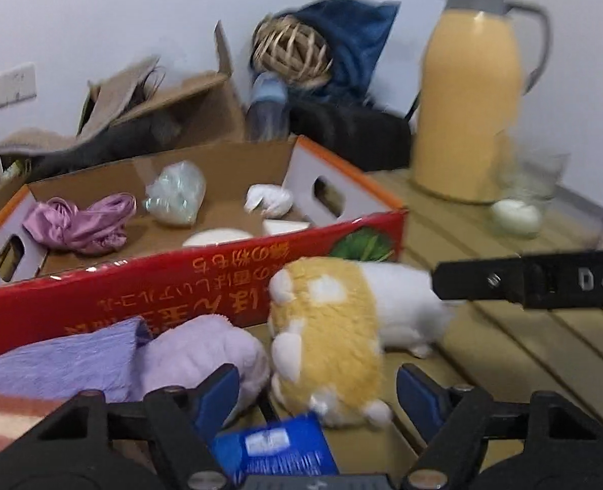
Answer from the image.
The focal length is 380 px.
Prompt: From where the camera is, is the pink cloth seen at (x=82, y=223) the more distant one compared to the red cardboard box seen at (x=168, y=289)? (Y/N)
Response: Y

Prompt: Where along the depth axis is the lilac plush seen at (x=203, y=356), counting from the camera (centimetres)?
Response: 17.4 centimetres

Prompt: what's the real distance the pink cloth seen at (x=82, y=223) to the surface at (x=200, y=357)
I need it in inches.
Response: 8.6 inches

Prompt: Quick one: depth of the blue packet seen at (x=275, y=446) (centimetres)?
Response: 14.4 centimetres

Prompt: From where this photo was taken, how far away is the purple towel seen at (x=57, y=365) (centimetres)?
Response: 14.8 centimetres

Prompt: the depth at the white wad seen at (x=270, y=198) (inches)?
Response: 15.7 inches

